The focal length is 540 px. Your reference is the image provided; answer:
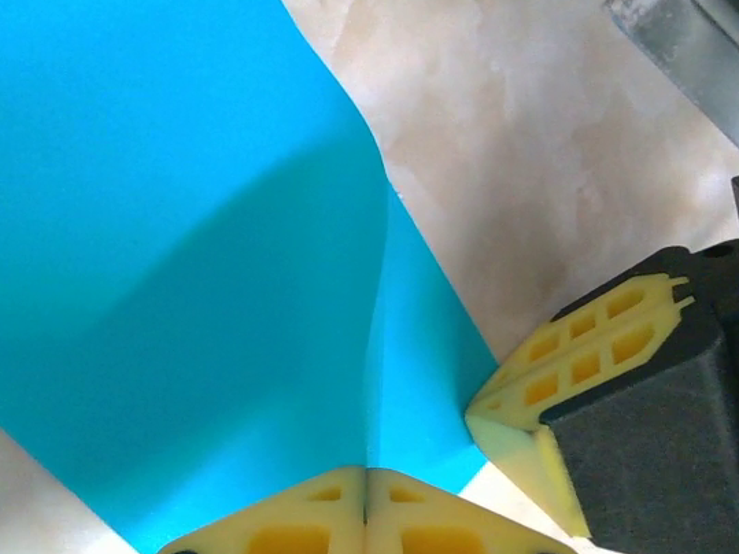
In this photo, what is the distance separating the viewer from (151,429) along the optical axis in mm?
112

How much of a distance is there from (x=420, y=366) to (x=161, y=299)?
68 mm

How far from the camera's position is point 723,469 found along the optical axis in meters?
0.101

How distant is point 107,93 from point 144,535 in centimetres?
9.2

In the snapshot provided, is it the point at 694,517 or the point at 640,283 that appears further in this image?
the point at 640,283

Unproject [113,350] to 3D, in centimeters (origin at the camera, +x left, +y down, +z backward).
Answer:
(5.2, 1.5, -10.8)

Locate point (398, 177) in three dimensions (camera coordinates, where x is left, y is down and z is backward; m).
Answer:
(-0.007, -0.025, -0.138)

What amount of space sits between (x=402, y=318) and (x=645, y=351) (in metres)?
0.057

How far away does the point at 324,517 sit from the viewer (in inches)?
2.83

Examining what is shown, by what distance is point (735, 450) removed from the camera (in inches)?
3.93

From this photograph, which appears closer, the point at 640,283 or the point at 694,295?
the point at 694,295

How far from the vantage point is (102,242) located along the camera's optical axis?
0.107m

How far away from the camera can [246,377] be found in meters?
0.121

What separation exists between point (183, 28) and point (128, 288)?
55mm

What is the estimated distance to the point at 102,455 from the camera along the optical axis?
0.352 ft

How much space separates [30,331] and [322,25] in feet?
0.300

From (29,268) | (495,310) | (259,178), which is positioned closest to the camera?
(29,268)

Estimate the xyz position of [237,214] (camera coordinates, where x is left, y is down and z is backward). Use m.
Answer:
(0.029, -0.014, -0.119)

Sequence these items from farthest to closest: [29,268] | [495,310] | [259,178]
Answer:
[495,310], [259,178], [29,268]

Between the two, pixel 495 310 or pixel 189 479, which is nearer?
pixel 189 479

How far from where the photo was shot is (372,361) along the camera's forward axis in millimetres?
137

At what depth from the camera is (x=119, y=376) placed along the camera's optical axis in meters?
0.109
